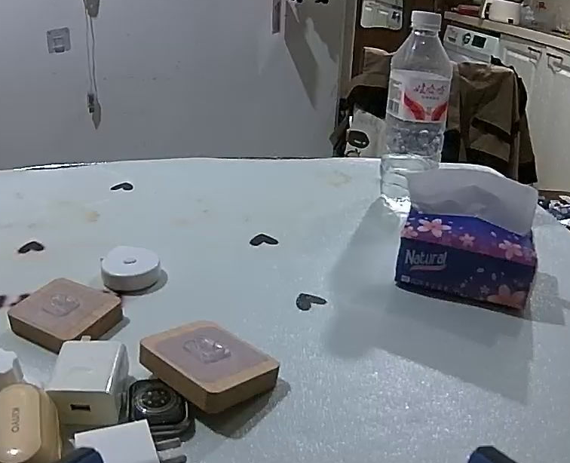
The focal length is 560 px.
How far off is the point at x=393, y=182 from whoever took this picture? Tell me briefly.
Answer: From the viewpoint of this photo, the point at x=393, y=182 is 0.604 meters away.
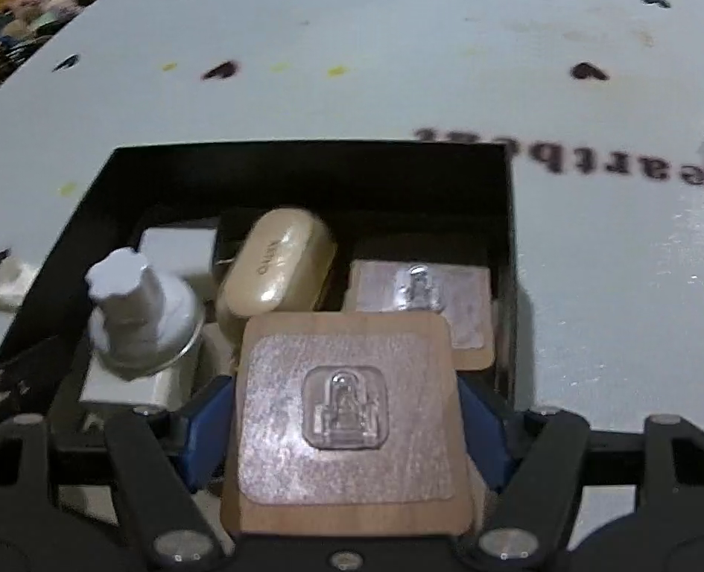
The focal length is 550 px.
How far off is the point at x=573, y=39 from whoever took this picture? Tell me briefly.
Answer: From the viewpoint of this photo, the point at x=573, y=39 is 0.378 meters away.
